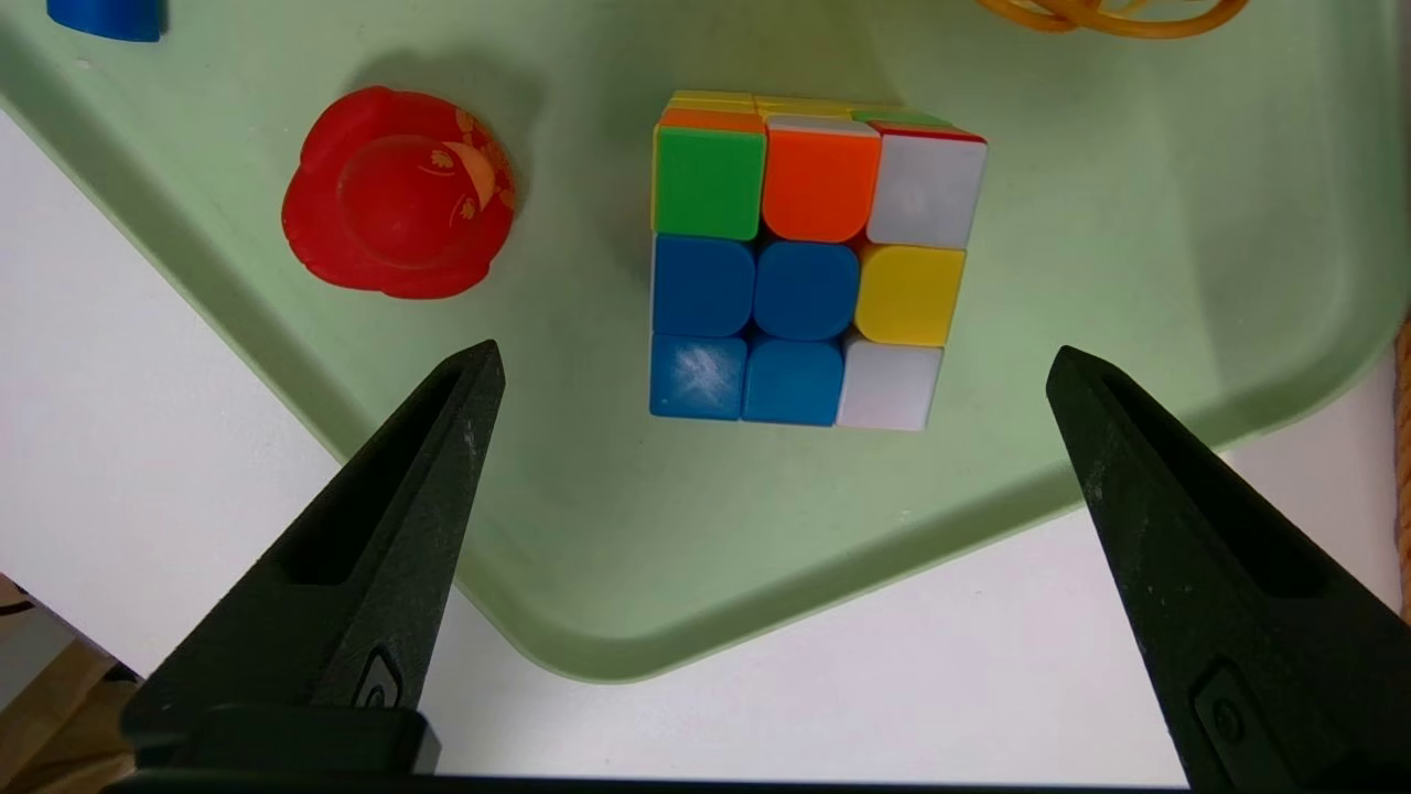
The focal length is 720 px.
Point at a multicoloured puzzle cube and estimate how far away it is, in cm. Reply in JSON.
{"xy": [816, 191], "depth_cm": 12.0}
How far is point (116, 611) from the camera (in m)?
0.24
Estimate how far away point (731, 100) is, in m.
0.15
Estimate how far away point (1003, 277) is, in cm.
18.5
